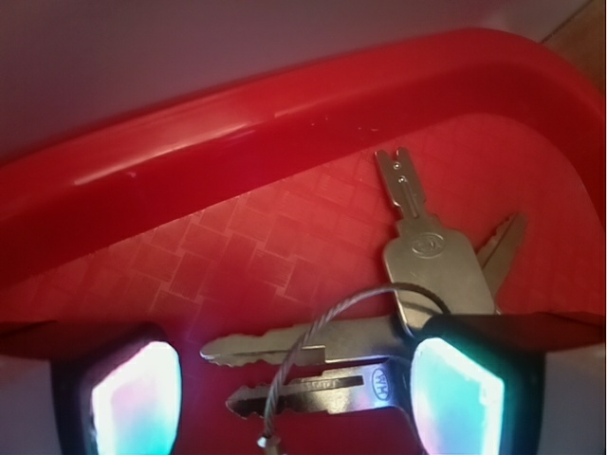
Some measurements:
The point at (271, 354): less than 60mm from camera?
no
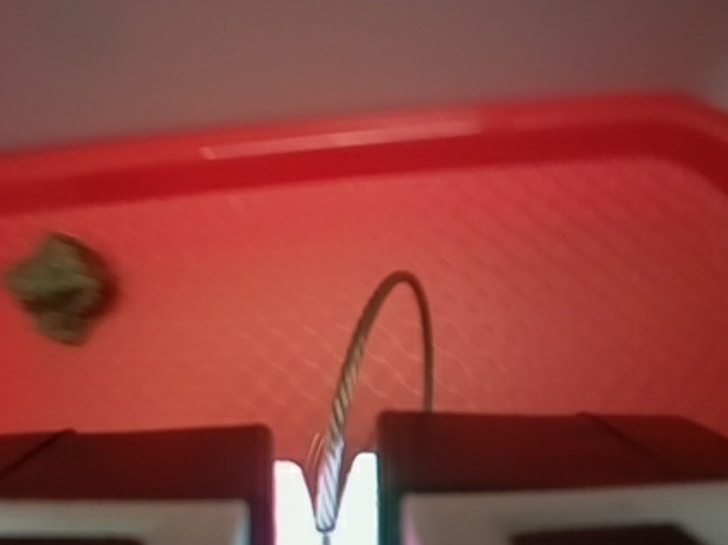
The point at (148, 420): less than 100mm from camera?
no
